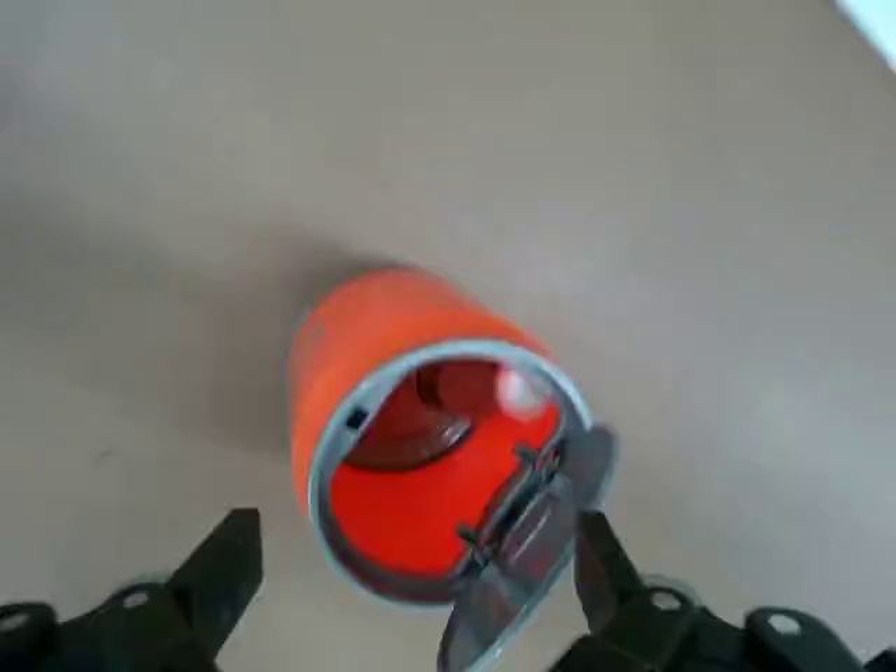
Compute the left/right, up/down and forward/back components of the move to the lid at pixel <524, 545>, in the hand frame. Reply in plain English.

4.1 centimeters right, 5.4 centimeters down and 8.9 centimeters forward to reach the lid at pixel <524, 545>.

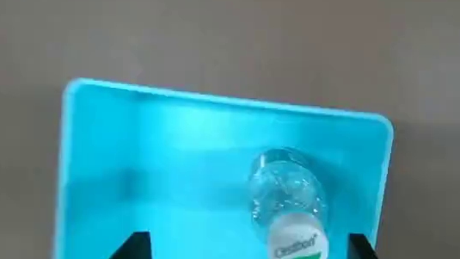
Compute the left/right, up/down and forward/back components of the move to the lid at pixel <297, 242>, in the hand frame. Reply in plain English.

2.3 centimeters right, 0.9 centimeters down and 1.5 centimeters forward to reach the lid at pixel <297, 242>.

